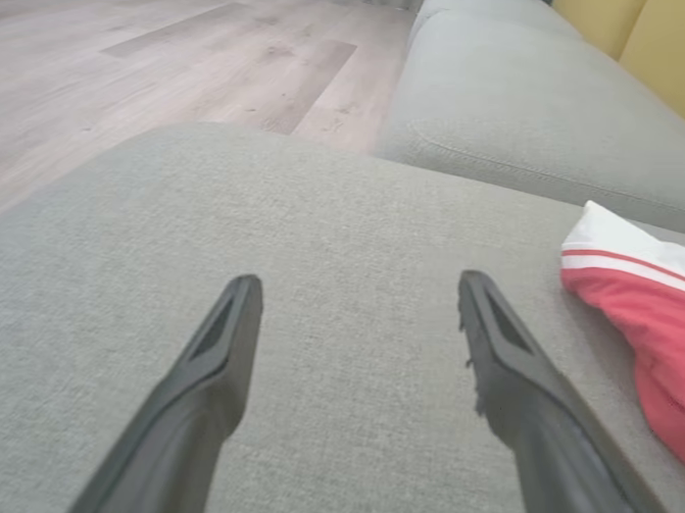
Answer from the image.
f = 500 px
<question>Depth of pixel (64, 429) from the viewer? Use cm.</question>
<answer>20.5</answer>
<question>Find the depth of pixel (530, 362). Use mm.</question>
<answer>79</answer>
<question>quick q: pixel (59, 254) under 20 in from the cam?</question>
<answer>yes</answer>
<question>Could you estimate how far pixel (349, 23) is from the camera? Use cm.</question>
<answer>269.4</answer>
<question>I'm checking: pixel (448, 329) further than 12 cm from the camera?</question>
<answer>yes</answer>
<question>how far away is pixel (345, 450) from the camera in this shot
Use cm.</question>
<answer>21.3</answer>
